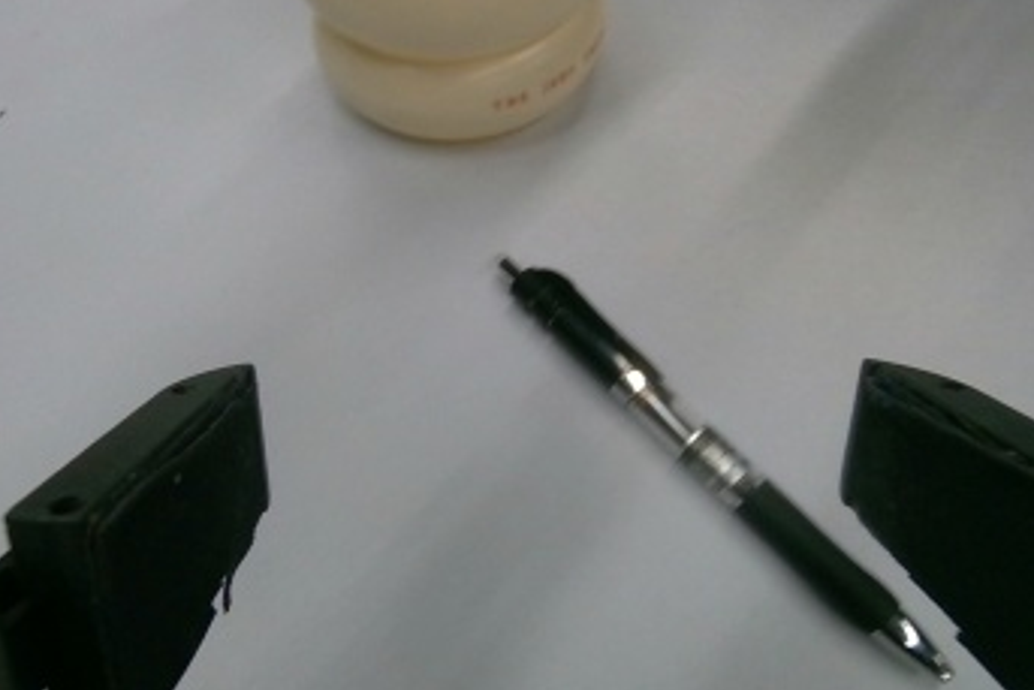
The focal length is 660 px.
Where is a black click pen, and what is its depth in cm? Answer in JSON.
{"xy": [544, 293], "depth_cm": 18.8}
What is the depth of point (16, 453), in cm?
18.2
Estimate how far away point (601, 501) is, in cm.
16.9
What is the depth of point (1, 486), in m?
0.178
